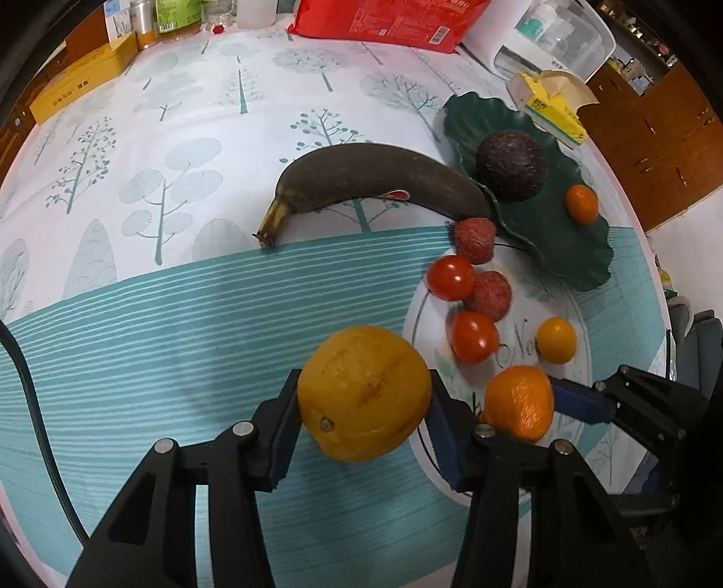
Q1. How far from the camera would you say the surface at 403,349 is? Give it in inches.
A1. 3.7in

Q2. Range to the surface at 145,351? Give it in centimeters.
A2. 11.5cm

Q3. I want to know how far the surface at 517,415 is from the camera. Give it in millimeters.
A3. 98mm

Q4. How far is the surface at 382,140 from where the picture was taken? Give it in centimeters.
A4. 19.4cm

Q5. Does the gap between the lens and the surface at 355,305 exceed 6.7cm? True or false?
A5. true

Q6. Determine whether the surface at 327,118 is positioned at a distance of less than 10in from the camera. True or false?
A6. true

